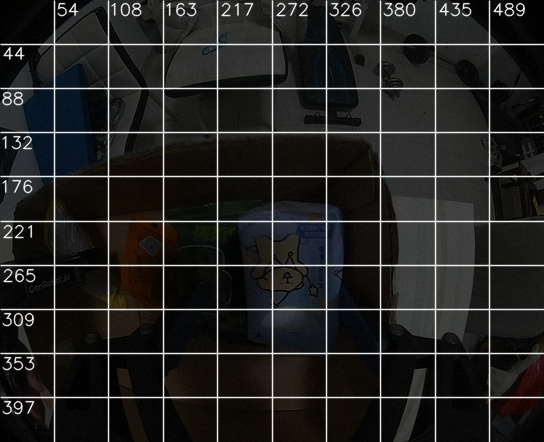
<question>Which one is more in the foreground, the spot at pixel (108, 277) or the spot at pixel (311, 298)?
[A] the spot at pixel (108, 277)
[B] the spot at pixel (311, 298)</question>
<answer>[B]</answer>
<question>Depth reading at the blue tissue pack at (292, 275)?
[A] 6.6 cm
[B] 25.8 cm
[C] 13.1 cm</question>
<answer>[C]</answer>
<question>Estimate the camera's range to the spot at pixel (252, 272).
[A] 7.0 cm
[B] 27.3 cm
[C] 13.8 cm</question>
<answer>[C]</answer>
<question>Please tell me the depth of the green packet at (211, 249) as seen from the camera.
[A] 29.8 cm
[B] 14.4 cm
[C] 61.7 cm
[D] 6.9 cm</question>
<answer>[B]</answer>
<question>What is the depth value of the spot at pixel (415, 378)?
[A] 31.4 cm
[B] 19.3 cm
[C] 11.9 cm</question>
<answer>[B]</answer>
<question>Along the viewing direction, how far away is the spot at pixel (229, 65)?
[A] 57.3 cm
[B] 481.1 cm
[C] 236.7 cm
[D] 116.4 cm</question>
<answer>[A]</answer>
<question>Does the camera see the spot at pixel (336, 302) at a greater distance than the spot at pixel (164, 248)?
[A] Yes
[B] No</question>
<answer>[B]</answer>
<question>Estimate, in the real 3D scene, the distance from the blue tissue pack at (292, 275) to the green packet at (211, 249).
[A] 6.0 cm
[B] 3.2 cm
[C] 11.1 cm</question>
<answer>[A]</answer>
